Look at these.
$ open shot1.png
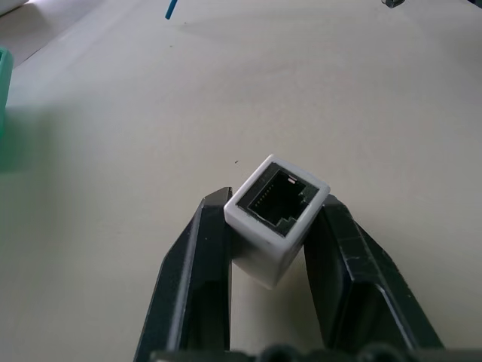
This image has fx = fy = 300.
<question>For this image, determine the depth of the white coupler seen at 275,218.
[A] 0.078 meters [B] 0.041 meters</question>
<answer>A</answer>
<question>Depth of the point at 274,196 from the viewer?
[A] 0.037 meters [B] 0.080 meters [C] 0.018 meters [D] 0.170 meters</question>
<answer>B</answer>
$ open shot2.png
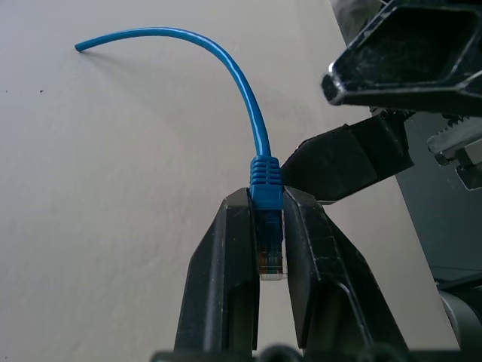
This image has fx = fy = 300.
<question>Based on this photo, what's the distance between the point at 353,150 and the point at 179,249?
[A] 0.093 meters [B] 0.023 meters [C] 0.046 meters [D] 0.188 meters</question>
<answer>A</answer>
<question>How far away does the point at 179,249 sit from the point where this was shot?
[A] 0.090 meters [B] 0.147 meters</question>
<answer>B</answer>
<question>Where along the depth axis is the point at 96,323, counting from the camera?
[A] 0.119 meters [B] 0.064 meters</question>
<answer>A</answer>
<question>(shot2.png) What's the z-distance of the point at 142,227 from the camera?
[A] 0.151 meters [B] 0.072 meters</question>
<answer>A</answer>
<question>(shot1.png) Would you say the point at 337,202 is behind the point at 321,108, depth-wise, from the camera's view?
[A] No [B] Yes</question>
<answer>A</answer>
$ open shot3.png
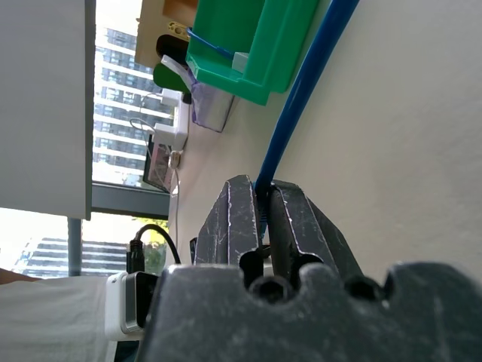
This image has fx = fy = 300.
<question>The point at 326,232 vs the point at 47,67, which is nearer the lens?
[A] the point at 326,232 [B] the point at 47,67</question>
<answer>A</answer>
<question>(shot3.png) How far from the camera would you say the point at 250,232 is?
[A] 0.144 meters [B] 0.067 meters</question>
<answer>B</answer>
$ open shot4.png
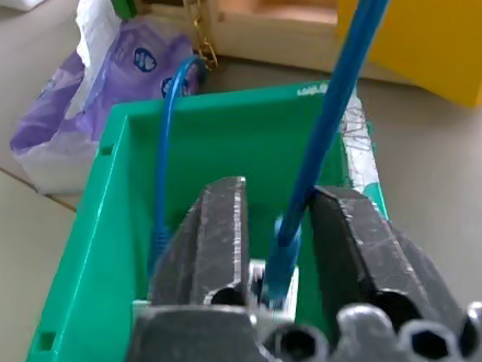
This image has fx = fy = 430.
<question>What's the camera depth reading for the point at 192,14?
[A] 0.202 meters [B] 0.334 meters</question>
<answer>B</answer>
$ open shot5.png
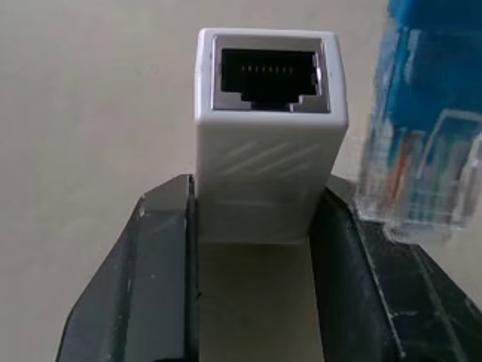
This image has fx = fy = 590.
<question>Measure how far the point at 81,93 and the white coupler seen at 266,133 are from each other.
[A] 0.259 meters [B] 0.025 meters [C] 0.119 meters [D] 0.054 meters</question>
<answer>D</answer>
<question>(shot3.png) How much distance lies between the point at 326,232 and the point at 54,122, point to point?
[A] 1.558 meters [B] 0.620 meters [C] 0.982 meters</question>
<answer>C</answer>
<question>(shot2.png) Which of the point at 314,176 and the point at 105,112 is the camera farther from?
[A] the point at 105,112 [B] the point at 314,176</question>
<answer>A</answer>
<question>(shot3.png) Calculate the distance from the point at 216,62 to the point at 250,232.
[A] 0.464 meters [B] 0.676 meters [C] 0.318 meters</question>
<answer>C</answer>
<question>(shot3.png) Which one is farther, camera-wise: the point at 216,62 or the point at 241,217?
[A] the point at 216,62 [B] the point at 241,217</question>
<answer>A</answer>
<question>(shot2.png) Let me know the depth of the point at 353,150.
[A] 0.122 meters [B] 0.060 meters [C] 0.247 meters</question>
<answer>A</answer>
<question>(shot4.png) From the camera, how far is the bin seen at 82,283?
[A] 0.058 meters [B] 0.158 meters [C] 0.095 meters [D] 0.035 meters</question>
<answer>B</answer>
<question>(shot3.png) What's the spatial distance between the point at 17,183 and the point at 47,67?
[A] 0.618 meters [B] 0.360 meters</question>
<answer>B</answer>
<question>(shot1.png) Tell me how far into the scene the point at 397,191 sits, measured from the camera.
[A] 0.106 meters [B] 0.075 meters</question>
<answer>A</answer>
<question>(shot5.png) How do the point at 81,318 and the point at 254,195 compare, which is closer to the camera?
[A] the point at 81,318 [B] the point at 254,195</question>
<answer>A</answer>
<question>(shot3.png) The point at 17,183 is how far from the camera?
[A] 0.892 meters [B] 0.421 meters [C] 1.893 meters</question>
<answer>A</answer>
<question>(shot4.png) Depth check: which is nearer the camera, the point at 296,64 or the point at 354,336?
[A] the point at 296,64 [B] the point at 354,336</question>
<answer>B</answer>
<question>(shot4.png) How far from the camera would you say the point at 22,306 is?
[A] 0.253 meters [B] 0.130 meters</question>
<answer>A</answer>
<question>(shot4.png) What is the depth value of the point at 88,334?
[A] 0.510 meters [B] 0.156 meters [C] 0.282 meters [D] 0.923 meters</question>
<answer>B</answer>
